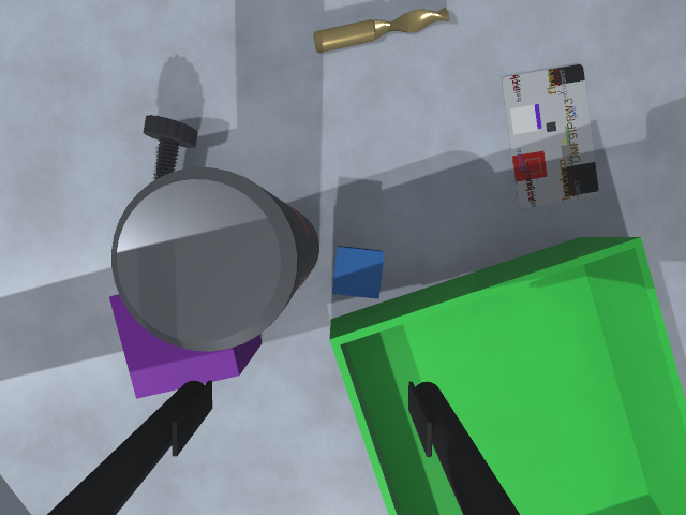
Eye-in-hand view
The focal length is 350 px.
Question: would 5.8cm of forward travel leave the gripper short of the cube at <358, 271>
A. No B. Yes
Answer: B. Yes

Question: How far laterally do the gripper fingers have to travel to be aligned with the bolt at <168, 141>?
A. 9.2cm right B. 9.2cm left
Answer: B. 9.2cm left

Question: Left of the end effector or right of it, where's the cube at <358, 271>?
A. left B. right
Answer: B. right

Question: remaining fingertip advance to the tray at <527, 383>?
A. 5.4cm B. 11.1cm
Answer: B. 11.1cm

Question: Where is the can at <210, 258> relative to my fingertips, in my own frame?
A. 2.5cm left, 4.9cm down, 2.1cm back B. 2.5cm right, 4.9cm down, 2.1cm back C. 2.5cm right, 4.9cm up, 2.1cm back D. 2.5cm left, 4.9cm up, 2.1cm back
Answer: D. 2.5cm left, 4.9cm up, 2.1cm back

Question: Which way should I jog the tool to line it up with the drill bit at <375, 29>, left or right?
A. left B. right
Answer: B. right

Question: wrist cam: the cube at <358, 271> above or below the jaws' center line, how far
A. 3.3cm up B. 3.3cm down
Answer: A. 3.3cm up

